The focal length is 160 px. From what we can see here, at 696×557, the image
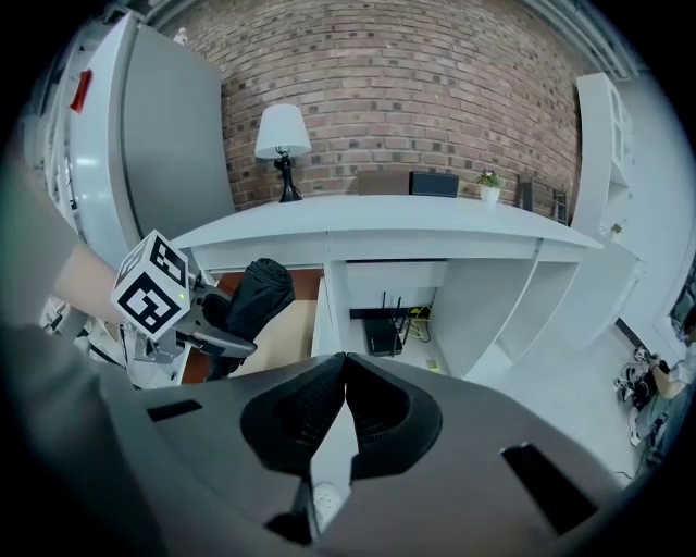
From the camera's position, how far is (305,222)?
0.227 metres

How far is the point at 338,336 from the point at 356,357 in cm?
33.5

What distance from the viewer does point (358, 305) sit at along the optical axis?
97.9cm

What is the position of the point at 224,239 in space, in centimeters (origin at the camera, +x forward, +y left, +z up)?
(21.7, 19.3, 5.7)

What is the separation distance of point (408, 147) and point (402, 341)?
3.185 feet

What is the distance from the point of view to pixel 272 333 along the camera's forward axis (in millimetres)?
370

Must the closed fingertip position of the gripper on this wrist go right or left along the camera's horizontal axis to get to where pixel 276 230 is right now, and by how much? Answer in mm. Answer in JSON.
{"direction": "left", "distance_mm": 92}

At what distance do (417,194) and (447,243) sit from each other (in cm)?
40.6

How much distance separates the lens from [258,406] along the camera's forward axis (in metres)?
0.049

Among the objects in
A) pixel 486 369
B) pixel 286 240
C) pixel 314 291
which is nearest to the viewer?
pixel 286 240

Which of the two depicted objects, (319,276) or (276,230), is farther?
(319,276)

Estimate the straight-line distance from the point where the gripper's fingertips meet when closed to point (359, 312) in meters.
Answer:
0.927

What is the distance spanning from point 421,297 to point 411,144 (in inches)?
31.65

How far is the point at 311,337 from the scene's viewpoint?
356 mm

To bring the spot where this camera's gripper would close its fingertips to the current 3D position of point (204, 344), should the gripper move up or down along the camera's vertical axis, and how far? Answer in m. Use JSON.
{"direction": "down", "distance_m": 0.030}

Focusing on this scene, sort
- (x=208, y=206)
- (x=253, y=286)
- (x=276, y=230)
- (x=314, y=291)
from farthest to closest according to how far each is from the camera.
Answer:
(x=208, y=206)
(x=314, y=291)
(x=276, y=230)
(x=253, y=286)

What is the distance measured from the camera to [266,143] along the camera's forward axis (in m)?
0.420

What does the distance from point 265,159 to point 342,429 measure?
1.149 m

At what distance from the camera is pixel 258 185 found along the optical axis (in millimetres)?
690

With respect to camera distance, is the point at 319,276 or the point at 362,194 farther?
the point at 362,194

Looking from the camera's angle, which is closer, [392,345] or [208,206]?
[208,206]

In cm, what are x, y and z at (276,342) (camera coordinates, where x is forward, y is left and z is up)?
(35.5, 17.0, -15.6)

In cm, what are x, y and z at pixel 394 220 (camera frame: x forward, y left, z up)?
(21.6, -6.2, 7.7)

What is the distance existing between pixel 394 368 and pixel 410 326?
0.959 meters

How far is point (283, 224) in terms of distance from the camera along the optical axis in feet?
0.749

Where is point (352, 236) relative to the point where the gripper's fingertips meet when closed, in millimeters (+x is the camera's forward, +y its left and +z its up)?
(177, -14, 123)

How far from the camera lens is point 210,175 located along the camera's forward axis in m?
0.489
